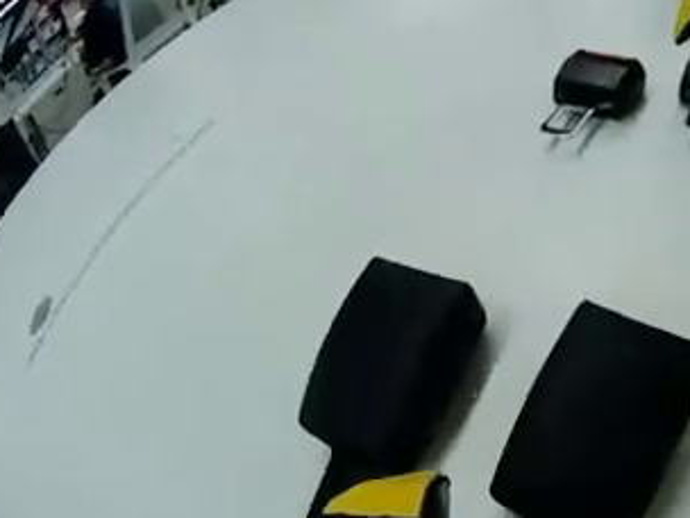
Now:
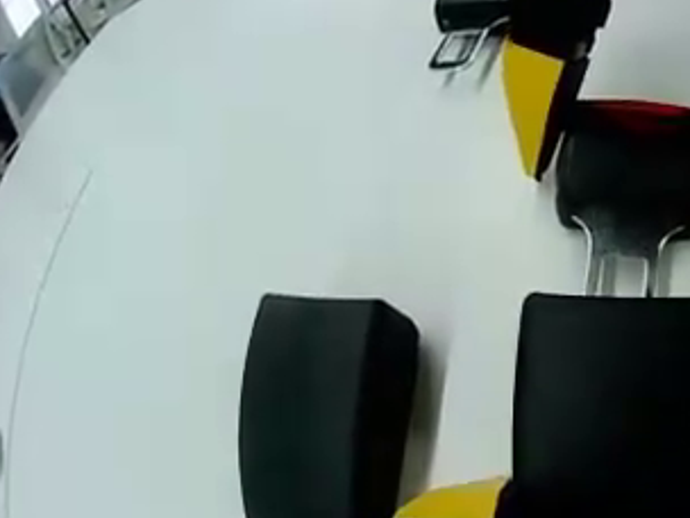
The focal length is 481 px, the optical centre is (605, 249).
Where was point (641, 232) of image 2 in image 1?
moved
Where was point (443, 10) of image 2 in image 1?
[561, 84]
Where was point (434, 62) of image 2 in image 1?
[545, 126]
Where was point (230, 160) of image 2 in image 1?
[349, 151]
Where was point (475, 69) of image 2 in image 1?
[577, 140]
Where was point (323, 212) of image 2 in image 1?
[426, 212]
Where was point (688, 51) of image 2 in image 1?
out of view
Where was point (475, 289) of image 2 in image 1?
[540, 298]
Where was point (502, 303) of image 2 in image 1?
[560, 313]
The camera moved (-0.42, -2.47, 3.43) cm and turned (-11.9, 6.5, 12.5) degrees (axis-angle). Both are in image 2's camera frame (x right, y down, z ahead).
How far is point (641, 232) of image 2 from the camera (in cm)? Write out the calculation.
Match in image 1: it moved, so can't triangulate
Depth by eye ≈ 14.9 cm
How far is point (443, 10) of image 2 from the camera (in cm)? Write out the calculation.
Match in image 1: (561, 84)
Lens distortion: too large to triangulate
Depth by eye ≈ 20.7 cm
